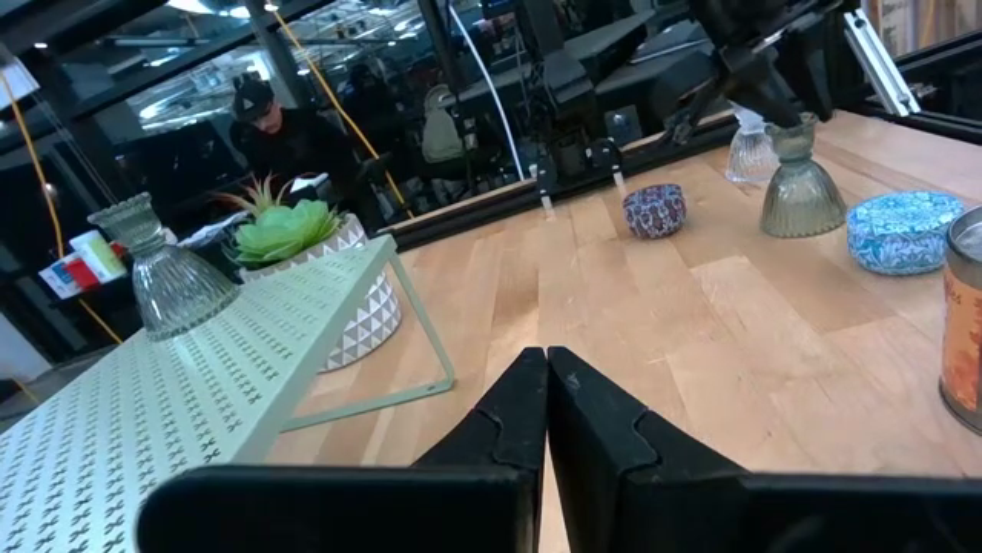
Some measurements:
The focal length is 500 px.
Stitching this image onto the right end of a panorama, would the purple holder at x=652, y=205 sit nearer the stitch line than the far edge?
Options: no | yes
no
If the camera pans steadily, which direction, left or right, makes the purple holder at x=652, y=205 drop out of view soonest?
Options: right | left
left
